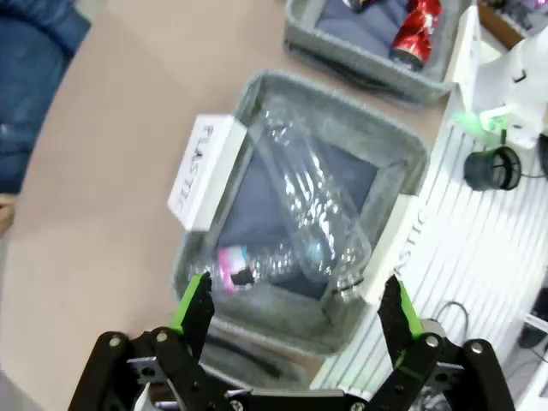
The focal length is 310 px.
### The point at x=80, y=122 is how far from the camera (cm)?
42.5 cm

### Find the distance between the point at x=262, y=216 and the camera. (in cm)
41.0 cm

### Between the point at x=25, y=232 and the point at x=444, y=275, what's closest to the camera?
the point at x=25, y=232

### Report the depth value at the point at x=285, y=185. (in cm)
35.4 cm

### When you look at this picture and think about how far things are from the camera, which would you say is nearer, the point at x=322, y=91 or the point at x=243, y=71?
the point at x=322, y=91

### In three-dimensional space, how far apart are the point at x=444, y=275 and the point at x=25, y=232 (cm)?
80.8 cm

